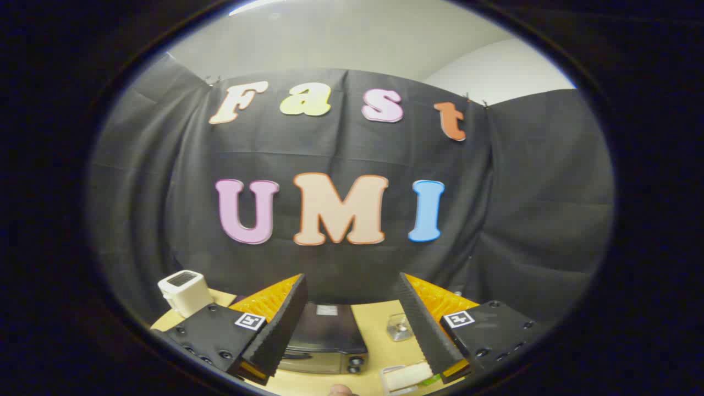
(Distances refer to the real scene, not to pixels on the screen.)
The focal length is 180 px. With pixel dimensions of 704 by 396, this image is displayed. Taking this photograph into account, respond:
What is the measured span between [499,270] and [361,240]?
76.2cm

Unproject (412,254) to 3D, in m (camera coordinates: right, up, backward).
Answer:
(0.250, -0.255, -0.750)

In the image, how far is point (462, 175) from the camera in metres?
0.804

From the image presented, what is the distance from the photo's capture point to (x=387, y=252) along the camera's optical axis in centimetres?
72.5

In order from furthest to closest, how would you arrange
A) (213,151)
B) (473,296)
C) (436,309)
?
(473,296), (213,151), (436,309)

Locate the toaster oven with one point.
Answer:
(326,341)

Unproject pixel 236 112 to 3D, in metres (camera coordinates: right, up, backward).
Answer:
(-0.588, 0.521, -0.621)

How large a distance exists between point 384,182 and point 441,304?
65.2 centimetres

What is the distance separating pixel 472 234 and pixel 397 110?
2.716 ft

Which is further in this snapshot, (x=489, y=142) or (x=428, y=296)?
(x=489, y=142)

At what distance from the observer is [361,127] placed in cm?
70.9

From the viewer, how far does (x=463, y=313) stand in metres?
0.063

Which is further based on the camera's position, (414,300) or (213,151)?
(213,151)

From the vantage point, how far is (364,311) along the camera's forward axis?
642mm

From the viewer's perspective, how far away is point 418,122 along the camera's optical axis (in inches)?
29.93

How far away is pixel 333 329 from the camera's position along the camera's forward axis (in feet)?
1.110

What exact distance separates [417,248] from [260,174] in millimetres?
758

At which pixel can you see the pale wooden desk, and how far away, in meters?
[375,325], 0.531 meters

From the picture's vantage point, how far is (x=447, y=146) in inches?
31.07
